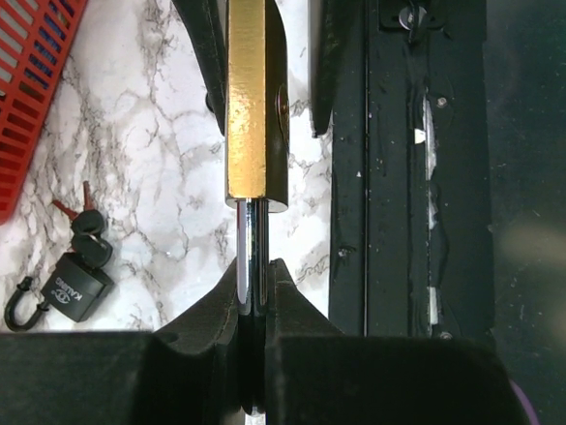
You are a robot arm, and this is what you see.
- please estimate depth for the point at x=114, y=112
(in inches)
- 16.2 in
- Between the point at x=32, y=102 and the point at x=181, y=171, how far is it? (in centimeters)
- 16.2 cm
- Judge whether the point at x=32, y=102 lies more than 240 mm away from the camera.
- Yes
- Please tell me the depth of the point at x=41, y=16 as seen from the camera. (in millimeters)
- 357 mm
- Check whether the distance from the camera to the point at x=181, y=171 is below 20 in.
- Yes
